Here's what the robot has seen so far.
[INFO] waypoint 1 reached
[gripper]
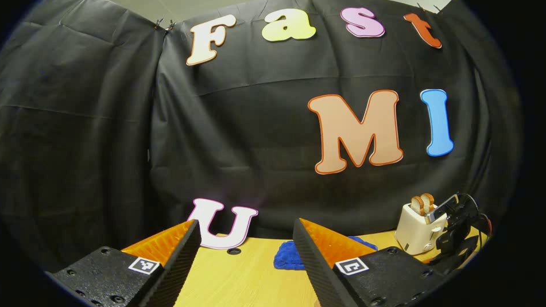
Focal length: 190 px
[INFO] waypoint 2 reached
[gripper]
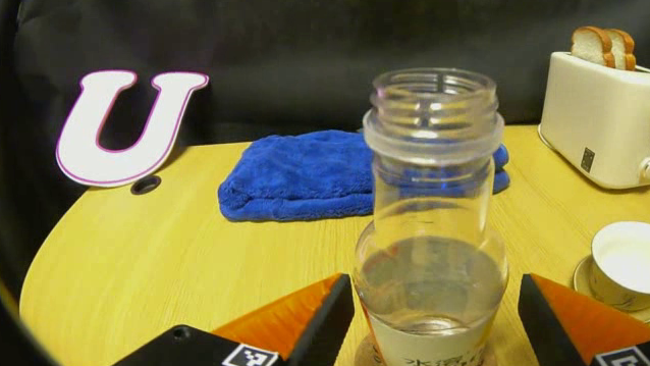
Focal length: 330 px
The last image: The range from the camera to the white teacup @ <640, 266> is 151 mm.
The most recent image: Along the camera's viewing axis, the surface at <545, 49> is 410 mm out.
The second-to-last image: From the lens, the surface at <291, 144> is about 671 mm away.
